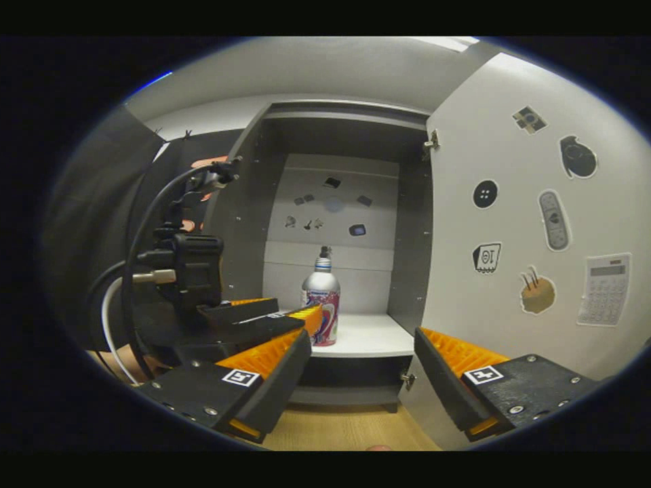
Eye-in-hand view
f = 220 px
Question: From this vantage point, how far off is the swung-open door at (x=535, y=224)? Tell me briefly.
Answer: Around 10.7 centimeters.

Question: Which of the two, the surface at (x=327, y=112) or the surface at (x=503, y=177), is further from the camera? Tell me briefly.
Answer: Farther: the surface at (x=327, y=112)

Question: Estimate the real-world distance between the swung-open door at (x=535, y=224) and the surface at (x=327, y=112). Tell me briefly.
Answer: It comes to 46.1 centimeters.

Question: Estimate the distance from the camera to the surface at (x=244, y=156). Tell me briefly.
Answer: I'd say 37.2 centimeters.

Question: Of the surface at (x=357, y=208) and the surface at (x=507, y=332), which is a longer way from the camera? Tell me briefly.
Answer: It would be the surface at (x=357, y=208).

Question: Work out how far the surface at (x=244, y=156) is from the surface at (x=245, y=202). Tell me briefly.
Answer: That's roughly 10.9 centimeters.

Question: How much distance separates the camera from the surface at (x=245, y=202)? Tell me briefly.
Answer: Close to 42.7 centimeters.

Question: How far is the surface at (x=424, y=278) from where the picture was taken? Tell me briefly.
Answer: It's 35.2 centimeters away.

